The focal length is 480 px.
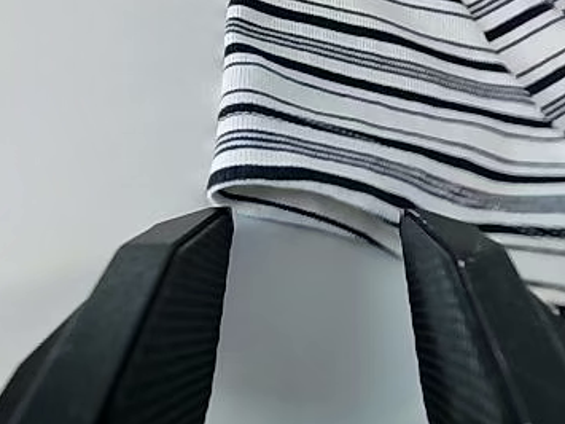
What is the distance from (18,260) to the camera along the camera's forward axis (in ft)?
0.330

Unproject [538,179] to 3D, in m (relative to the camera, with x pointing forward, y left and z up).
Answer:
(0.121, -0.068, 0.009)

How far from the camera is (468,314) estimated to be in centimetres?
6.0

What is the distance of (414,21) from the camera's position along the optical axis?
136 millimetres

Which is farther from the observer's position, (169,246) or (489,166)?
(489,166)

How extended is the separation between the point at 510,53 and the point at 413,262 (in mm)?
98

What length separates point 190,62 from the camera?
0.125 metres

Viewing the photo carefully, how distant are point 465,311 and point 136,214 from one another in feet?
0.233

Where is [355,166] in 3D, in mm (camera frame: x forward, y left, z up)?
(110, -17, 11)

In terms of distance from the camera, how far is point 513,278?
6.4 cm

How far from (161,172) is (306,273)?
0.039 meters

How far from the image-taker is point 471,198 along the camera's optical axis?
0.378 feet

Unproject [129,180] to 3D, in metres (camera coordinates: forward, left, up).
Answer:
(0.108, 0.033, 0.007)

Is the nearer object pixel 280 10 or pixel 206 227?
pixel 206 227

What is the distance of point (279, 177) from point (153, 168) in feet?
0.093

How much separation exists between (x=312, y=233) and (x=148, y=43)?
0.212ft

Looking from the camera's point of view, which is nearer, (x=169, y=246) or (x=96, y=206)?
(x=169, y=246)

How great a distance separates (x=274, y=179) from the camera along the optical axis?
0.103 metres

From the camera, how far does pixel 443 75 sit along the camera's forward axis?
0.427ft

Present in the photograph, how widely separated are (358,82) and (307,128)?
0.90 inches

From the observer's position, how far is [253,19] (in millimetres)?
126
